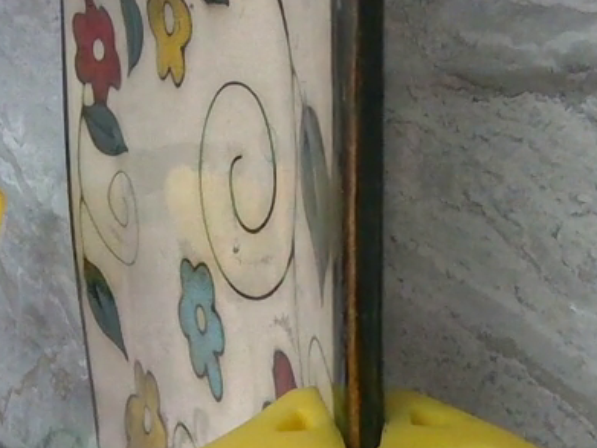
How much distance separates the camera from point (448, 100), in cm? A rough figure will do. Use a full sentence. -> The distance between the lens and point (448, 100) is 14 centimetres.
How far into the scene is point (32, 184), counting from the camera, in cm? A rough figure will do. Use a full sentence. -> The distance from the camera to point (32, 184) is 31 centimetres.
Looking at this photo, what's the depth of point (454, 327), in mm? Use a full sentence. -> In camera coordinates, point (454, 327) has a depth of 152 millimetres.
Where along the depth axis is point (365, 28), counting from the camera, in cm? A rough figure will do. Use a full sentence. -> Relative to the camera, point (365, 28) sits at a depth of 7 centimetres.
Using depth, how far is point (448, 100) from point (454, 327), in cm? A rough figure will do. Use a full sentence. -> The segment joining point (448, 100) and point (454, 327) has a length of 6 centimetres.
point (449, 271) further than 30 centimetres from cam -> No.
